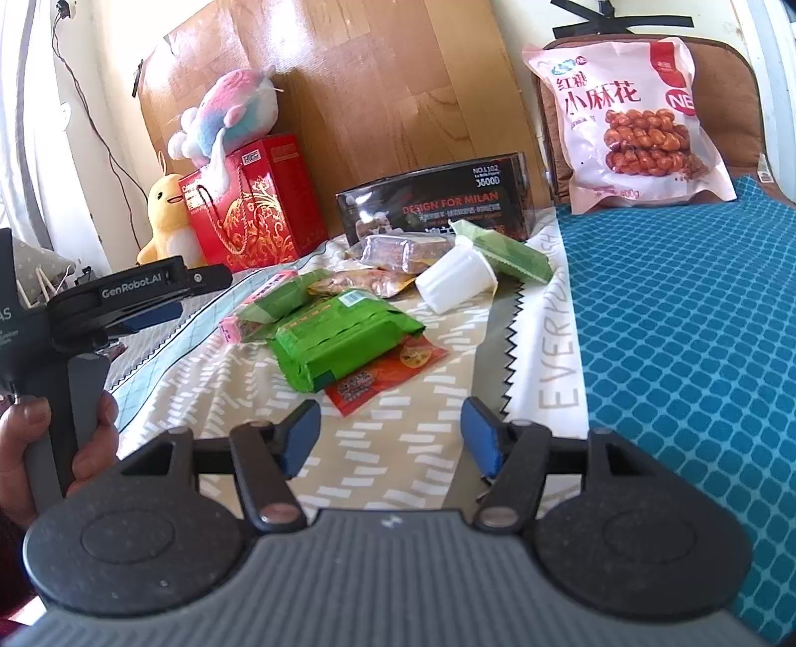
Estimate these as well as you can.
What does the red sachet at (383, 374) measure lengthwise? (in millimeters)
65 millimeters
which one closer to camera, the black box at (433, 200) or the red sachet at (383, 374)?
The red sachet
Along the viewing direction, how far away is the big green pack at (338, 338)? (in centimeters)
19.8 centimeters
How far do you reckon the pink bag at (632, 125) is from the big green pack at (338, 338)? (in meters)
0.364 meters
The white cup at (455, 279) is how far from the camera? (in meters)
0.237 meters
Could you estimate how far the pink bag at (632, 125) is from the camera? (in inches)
11.3 inches
